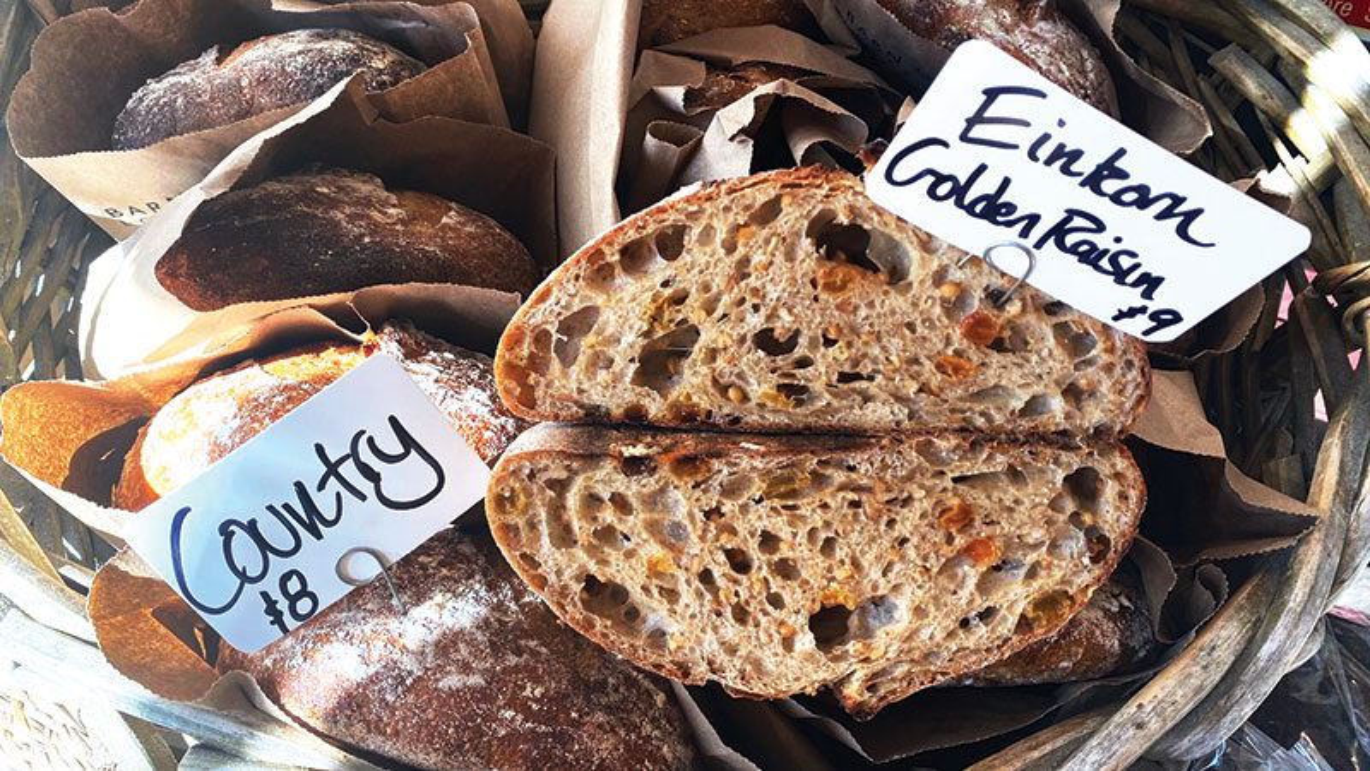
- From end to end, how long is the sliced bread loaf half at (804, 326)?
- 19.8 cm.
- please estimate depth for the sliced bread loaf half at (804, 326)
- 52.2 cm.
- Depth to the white paper sign at (1076, 199), please.
- 49.4 cm.
